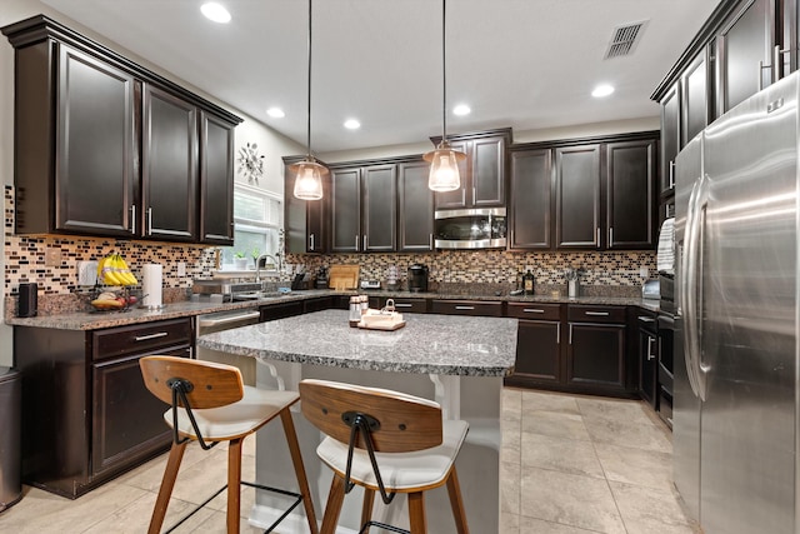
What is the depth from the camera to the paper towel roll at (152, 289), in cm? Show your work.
Edges: (152, 263), (152, 309)
Actual size parallel to the image plane ≈ 33.6 cm
Size in pixels = 309 - 263 = 46 px
Focal length ≈ 380 px
Distance from the camera = focal length × actual size / size in pixels = 380 × 33.6 / 46 = 277.6 cm
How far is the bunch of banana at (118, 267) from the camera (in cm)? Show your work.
Edges: (98, 279), (137, 279)
Actual size parallel to the image plane ≈ 25.9 cm
Size in pixels = 137 - 98 = 39 px
Distance from the camera = focal length × actual size / size in pixels = 380 × 25.9 / 39 = 252.4 cm
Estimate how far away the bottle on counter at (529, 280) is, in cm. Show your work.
Edges: (528, 269), (528, 295)
Actual size parallel to the image plane ≈ 28.9 cm
Size in pixels = 295 - 269 = 26 px
Distance from the camera = focal length × actual size / size in pixels = 380 × 28.9 / 26 = 422.4 cm
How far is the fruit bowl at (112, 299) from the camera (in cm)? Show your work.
Edges: (90, 300), (141, 297)
Actual size parallel to the image plane ≈ 33.4 cm
Size in pixels = √((141 - 90)² + (300 - 297)²) = 51 px
Distance from the camera = focal length × actual size / size in pixels = 380 × 33.4 / 51 = 248.9 cm
